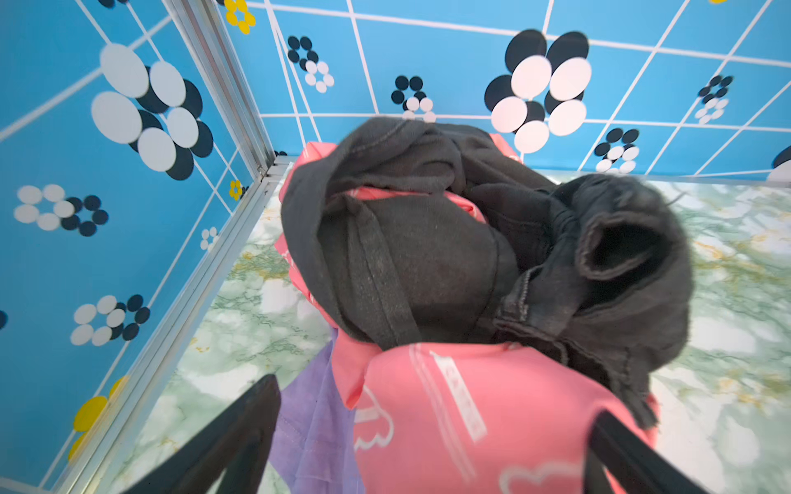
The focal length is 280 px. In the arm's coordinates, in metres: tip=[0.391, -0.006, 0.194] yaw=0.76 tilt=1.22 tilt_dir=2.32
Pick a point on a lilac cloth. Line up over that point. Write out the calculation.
Lilac cloth: pixel (311, 457)
Going straight down, the gripper lands at: (404, 461)
Error right in the image ≈ -0.074 m
Error up in the image ≈ 0.003 m
Image right, in the arm's axes = (cos(yaw), sin(yaw)) = (cos(0.76), sin(0.76)) = (0.725, 0.689)
Image up, in the arm's axes = (-sin(yaw), cos(yaw)) = (-0.689, 0.725)
Move = error right × image right + error up × image up = -0.074 × (0.725, 0.689) + 0.003 × (-0.689, 0.725) = (-0.056, -0.049) m
Goal = tip + move = (0.391, -0.006) + (-0.056, -0.049) = (0.335, -0.055) m
Length of the move = √((-0.056)² + (-0.049)²) = 0.074 m
Lined up before the move (within 0.02 m)? 0.074 ≥ 0.02, so no
